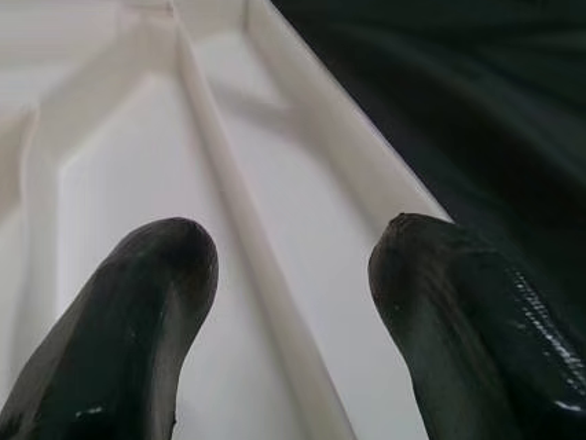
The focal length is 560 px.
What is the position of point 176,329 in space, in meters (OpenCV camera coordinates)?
(-0.016, 0.015, 0.078)

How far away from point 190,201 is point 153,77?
100 millimetres

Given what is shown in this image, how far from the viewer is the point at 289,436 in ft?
0.413

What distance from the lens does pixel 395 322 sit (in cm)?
8.9

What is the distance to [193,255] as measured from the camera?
0.086 metres

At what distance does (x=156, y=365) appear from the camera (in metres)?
0.065

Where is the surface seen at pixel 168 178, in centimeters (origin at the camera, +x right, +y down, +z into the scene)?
(-4.5, -1.5, 19.9)

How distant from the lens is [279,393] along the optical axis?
0.133m

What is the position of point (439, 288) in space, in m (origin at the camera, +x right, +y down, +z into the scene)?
(0.018, 0.008, 0.071)

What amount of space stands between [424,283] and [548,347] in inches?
0.64

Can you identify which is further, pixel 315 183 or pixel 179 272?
pixel 315 183

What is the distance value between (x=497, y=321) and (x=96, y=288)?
0.049m

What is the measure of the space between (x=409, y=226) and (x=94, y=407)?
0.052 m

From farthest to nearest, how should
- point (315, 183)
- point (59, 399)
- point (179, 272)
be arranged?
point (315, 183)
point (179, 272)
point (59, 399)

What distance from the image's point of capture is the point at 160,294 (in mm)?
72

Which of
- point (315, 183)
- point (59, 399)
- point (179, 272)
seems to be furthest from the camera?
point (315, 183)

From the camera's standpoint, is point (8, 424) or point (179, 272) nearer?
point (8, 424)

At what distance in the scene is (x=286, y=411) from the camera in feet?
0.426

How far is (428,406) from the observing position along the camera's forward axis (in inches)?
3.20

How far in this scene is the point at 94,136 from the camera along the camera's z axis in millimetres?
221

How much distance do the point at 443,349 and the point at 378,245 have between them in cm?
2.6
